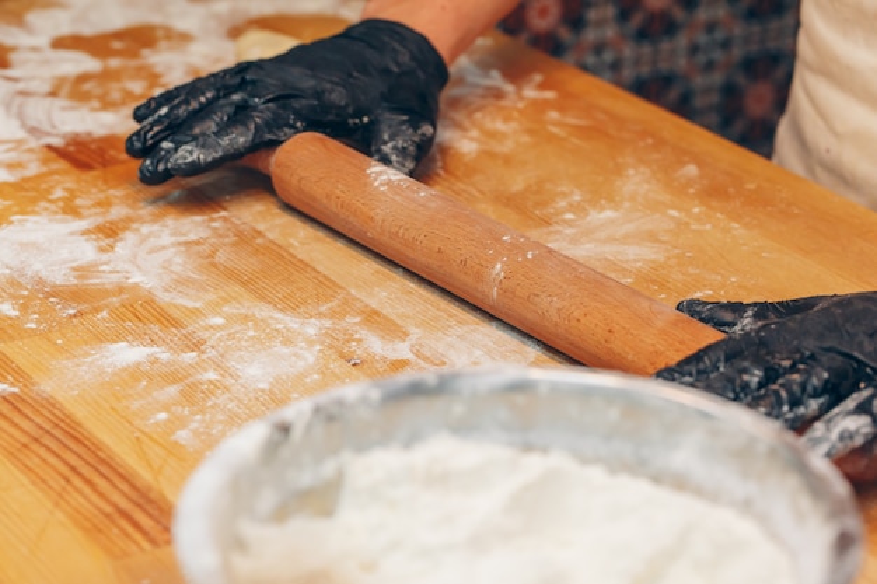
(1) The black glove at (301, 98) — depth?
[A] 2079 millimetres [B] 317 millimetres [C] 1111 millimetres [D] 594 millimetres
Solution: C
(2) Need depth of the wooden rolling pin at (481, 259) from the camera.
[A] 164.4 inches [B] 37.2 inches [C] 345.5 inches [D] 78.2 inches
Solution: B
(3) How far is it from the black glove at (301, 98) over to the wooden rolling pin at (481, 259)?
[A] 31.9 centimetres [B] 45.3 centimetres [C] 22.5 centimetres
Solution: C
